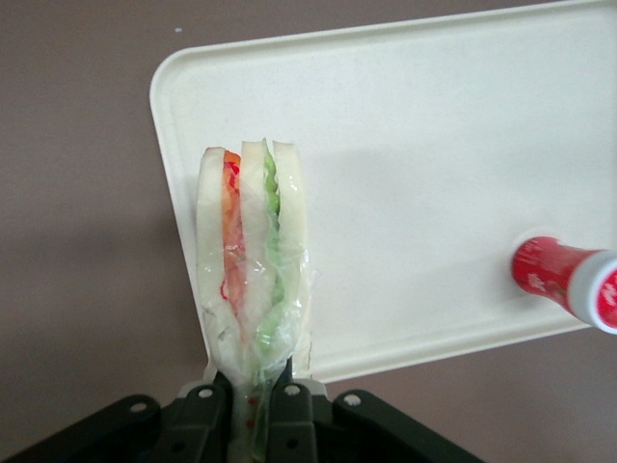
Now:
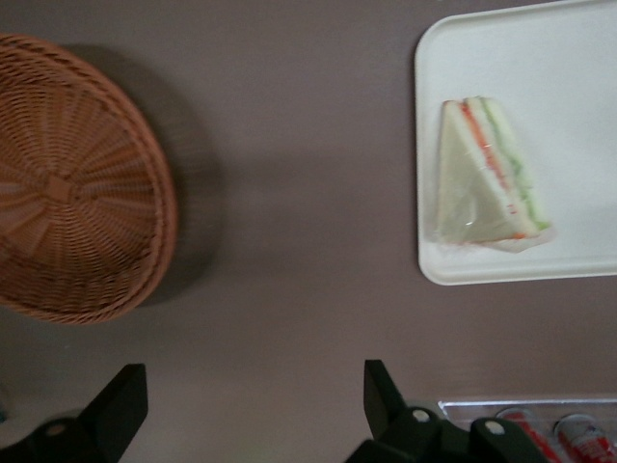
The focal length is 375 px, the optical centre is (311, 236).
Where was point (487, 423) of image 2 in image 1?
on the gripper
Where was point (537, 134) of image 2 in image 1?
[332, 189]
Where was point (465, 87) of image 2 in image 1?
[230, 136]
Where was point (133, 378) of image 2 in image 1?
on the gripper
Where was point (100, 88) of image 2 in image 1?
out of view
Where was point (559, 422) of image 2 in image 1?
out of view
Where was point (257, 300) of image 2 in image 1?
out of view
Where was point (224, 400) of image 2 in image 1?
out of view
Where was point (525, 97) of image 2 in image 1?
[308, 146]
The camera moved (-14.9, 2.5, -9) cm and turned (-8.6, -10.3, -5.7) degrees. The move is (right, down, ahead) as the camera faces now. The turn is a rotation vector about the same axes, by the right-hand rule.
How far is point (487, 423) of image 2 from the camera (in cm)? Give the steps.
In image 1: it moves with the camera, so can't triangulate
Depth by eye: about 10.0 cm
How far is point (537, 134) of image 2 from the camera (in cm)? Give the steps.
In image 1: (332, 189)
Lens distortion: small
Without the rotation = (332, 189) rotated by (8.6, 10.3, 5.7) degrees = (411, 134)
Shift in x = 411 - 537 = -126 px
Pixels from centre = 411 - 311 = 100 px
Depth = (focal length * move right - pixels from centre * move ahead) / shift = (375 * (-14.9) - 100 * (-9)) / (-126) = (-5587.5 - (-900)) / (-126) = -4687.5 / (-126) = 37.2 cm
